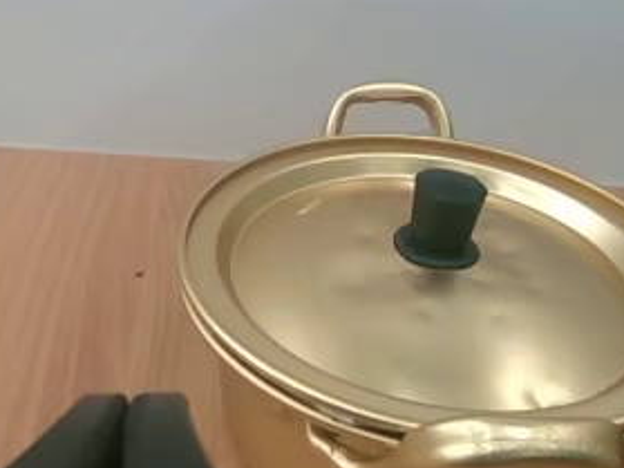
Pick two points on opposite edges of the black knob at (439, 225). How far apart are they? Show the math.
Actual span ~ 3.3 cm
Opposite edges: (434, 268), (446, 168)
Span in pixels = sqrt((446 - 434)**2 + (268 - 168)**2) = 101 px
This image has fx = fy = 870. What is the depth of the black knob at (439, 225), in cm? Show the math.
Depth = focal length * actual span / span in pixels = 870 * 3.3 / 101 = 28.4 cm
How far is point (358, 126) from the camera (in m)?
0.494
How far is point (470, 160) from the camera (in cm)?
34.6
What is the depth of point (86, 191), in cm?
46.8
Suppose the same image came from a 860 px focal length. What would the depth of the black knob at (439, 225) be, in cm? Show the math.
Depth = focal length * actual span / span in pixels = 860 * 3.3 / 101 = 28.1 cm
